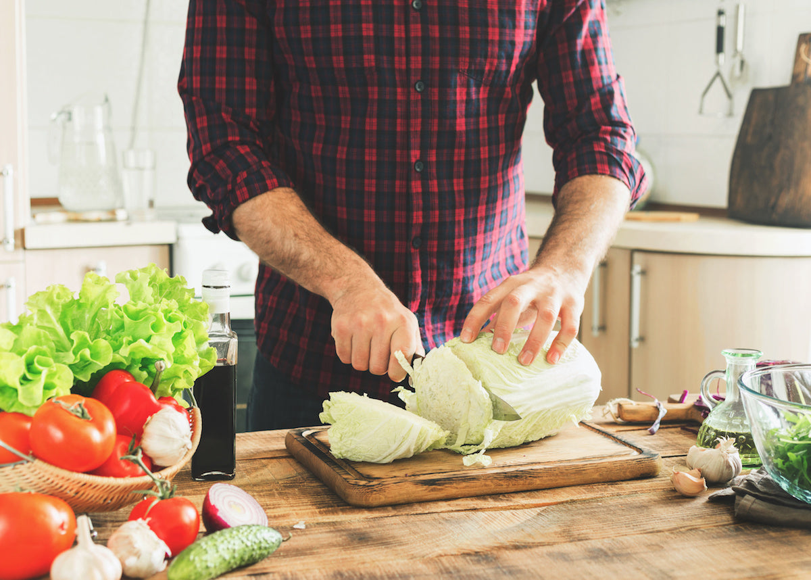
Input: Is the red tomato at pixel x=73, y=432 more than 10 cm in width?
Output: no
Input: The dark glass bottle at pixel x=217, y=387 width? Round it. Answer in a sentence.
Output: Side to side, the width of the dark glass bottle at pixel x=217, y=387 is about 4 cm.
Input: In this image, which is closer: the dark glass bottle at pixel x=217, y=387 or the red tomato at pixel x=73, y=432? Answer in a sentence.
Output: Between the dark glass bottle at pixel x=217, y=387 and the red tomato at pixel x=73, y=432, the lens is nearest to the red tomato.
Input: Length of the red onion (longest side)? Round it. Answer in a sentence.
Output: The overall length of the red onion works out to 6 cm.
